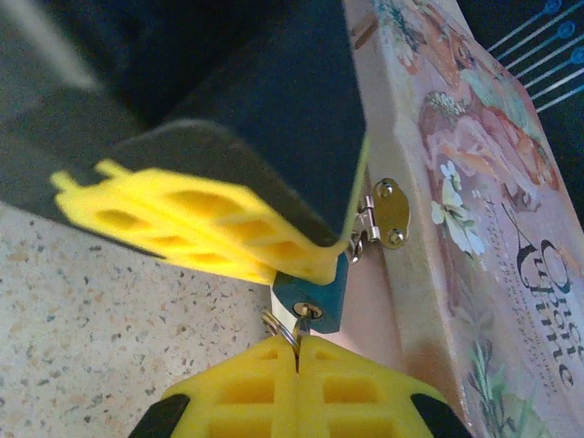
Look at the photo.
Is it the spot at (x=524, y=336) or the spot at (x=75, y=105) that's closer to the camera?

spot at (x=75, y=105)

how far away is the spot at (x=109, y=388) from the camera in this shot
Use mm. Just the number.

128

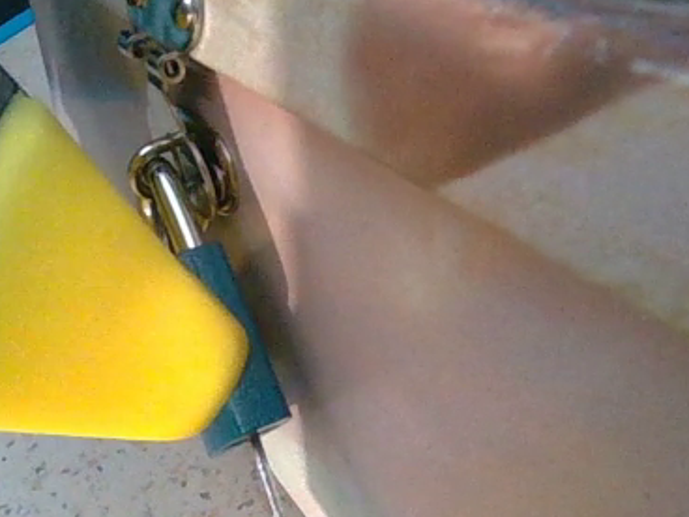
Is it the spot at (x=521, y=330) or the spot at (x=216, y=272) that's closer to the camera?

spot at (x=521, y=330)

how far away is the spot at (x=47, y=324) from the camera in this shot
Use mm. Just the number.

75

